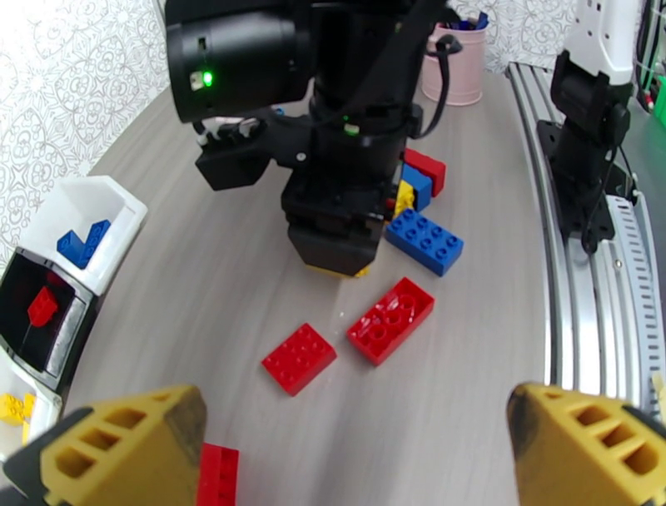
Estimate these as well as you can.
If this photo were rotated 90 degrees clockwise, would the red lego at (382,329) be above or below the smeared blue plastic brick at (70,246)?

below

If the robot collected items in top-down order as shown in the photo, which of the smeared blue plastic brick at (70,246) or the red lego at (382,329) would be collected earlier?

the smeared blue plastic brick

